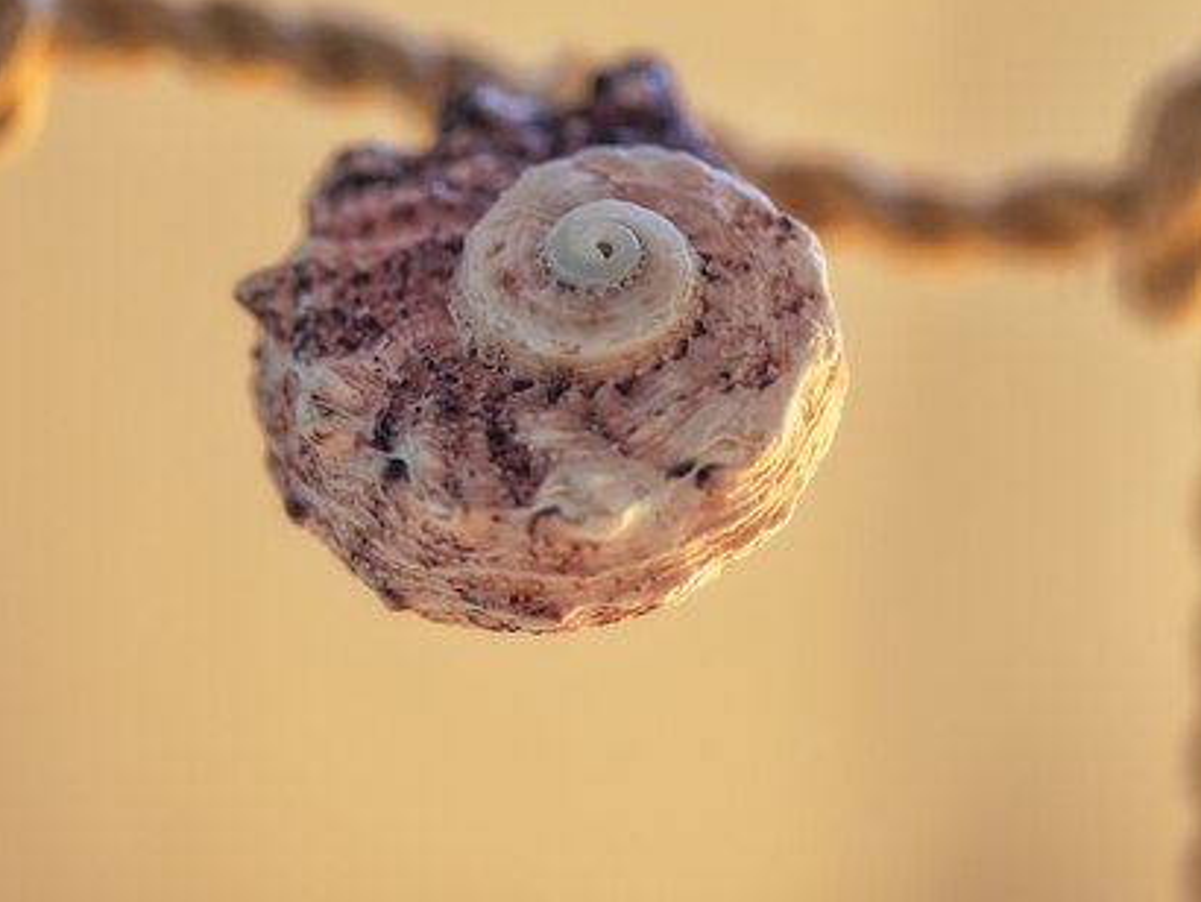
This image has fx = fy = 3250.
Prompt: Any idea how wide the seashell at <543, 361> is (millimeters)? Number only.
Response: 40

Prompt: What's the distance from my viewpoint to the seashell at <543, 361> (millimeters)? Number only.
Response: 222

